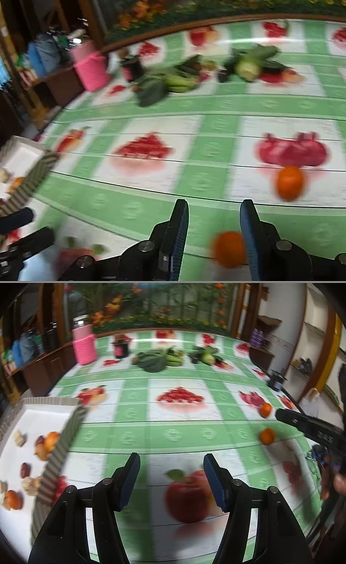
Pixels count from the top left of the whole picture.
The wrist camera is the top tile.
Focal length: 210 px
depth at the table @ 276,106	29 cm
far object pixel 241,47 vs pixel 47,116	pixel 47,116
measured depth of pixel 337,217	14 cm
